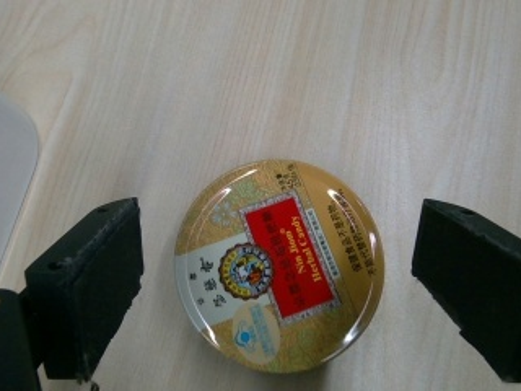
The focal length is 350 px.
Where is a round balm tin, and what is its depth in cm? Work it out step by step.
Position in the image: (279, 256)
Edge pixels: (205, 190), (354, 340)
Apparent span = sqrt((354 - 205)^2 + (340 - 190)^2) = 211 px
Physical span: about 6.9 cm
Depth = focal length * physical span / apparent span = 350 * 6.9 / 211 = 11.4 cm
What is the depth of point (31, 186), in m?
0.148
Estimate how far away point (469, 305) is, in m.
0.077
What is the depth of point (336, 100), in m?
0.157
